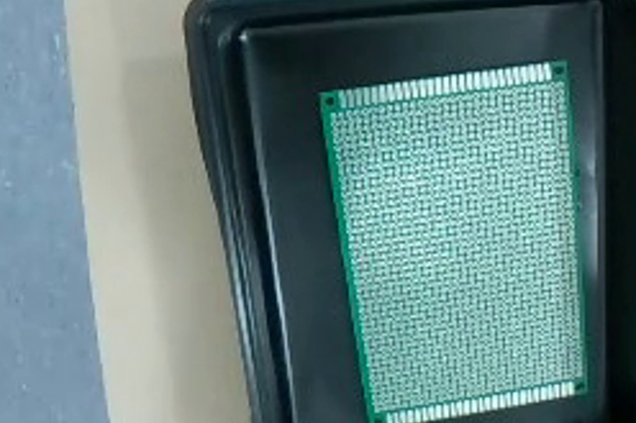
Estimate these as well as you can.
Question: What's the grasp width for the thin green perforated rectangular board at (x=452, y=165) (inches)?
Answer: Approx. 3.1 inches.

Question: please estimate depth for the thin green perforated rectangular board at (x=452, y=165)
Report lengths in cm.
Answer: Approx. 29.1 centimeters.

